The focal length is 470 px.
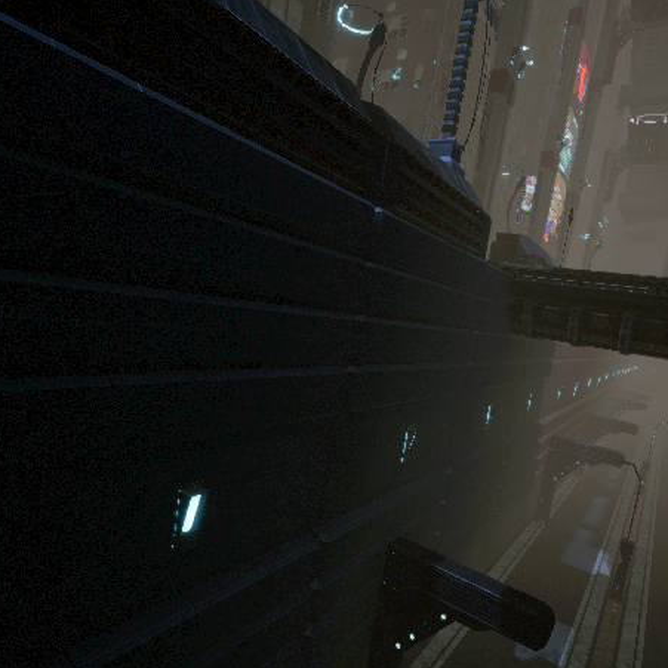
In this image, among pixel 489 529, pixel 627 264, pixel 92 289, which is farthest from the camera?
pixel 627 264

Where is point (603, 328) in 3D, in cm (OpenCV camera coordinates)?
(775, -16, 1319)

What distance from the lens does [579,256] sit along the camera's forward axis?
77500mm

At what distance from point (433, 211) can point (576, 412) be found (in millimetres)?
26583

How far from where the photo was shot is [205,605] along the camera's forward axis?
6.41 meters

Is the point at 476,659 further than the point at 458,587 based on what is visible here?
Yes

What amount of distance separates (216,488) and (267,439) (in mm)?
1020

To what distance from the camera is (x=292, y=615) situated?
26.5 ft

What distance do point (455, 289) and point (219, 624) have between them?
8.37 meters

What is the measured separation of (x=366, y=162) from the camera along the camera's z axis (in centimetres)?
833

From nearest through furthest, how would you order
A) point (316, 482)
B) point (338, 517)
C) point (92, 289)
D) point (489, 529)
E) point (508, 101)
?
point (92, 289)
point (316, 482)
point (338, 517)
point (489, 529)
point (508, 101)

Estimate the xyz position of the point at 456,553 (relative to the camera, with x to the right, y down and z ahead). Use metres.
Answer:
(4.05, 7.20, 15.06)

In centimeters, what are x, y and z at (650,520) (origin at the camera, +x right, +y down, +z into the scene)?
(1974, 1162, 2798)

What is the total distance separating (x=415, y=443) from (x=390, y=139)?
667 centimetres

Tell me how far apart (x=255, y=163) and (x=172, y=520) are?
4507mm

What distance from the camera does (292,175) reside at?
20.8 feet

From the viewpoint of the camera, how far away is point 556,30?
43.5m

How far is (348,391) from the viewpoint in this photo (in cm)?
841

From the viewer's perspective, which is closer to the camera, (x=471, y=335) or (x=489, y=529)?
(x=471, y=335)

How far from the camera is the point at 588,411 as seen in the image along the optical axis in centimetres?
3662

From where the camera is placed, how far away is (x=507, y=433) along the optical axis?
18307 millimetres

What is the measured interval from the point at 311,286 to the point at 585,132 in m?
40.6

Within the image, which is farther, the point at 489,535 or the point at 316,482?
the point at 489,535
